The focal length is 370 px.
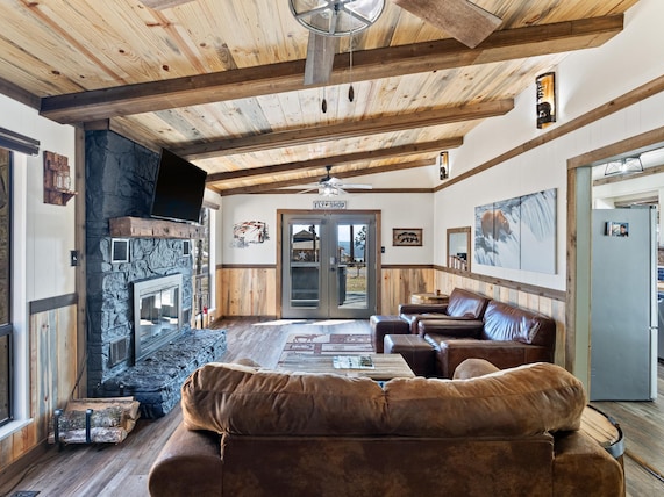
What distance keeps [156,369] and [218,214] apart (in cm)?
387

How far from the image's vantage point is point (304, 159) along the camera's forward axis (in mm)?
5728

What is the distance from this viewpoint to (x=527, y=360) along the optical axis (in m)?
3.30

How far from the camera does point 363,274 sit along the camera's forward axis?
7187 mm

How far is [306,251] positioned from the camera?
23.3 feet

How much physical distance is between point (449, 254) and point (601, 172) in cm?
234

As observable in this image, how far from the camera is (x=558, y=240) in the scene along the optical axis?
3.34 metres

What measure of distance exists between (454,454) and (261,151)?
4.13 metres

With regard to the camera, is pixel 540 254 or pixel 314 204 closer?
pixel 540 254

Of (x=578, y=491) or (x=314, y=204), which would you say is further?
(x=314, y=204)

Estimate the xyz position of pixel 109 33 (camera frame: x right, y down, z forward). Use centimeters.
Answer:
(-117, -113, 194)

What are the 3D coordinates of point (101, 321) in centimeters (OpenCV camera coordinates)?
(-189, 60, 304)

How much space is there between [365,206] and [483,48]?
15.2 feet

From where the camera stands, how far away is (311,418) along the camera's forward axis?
1.34 meters

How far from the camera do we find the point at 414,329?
4.44 meters

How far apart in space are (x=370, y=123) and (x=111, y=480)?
386 centimetres

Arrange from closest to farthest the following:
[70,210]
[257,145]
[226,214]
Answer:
[70,210] < [257,145] < [226,214]

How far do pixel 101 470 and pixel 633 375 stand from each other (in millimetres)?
4319

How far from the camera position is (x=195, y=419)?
55.4 inches

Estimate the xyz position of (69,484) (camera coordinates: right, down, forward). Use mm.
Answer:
(-1601, 1441, 2250)

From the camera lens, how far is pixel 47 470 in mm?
2392

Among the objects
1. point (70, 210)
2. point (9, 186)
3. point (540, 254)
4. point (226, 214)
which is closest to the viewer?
point (9, 186)

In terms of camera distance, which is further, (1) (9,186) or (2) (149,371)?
(2) (149,371)
